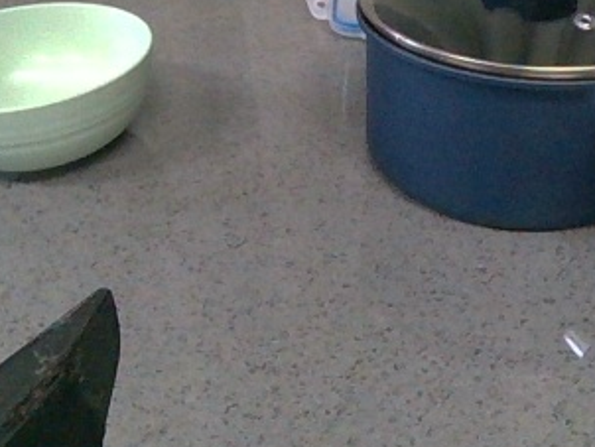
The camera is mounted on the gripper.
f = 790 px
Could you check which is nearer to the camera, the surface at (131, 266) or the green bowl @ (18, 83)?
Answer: surface at (131, 266)
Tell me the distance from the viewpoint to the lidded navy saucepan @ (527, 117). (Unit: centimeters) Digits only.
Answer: 33.0
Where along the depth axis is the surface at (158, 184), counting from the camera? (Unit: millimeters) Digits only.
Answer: 419
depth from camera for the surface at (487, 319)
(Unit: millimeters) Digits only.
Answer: 327
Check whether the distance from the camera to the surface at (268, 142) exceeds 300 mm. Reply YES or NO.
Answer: YES
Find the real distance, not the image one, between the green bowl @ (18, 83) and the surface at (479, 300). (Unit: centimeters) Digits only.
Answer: 31.2
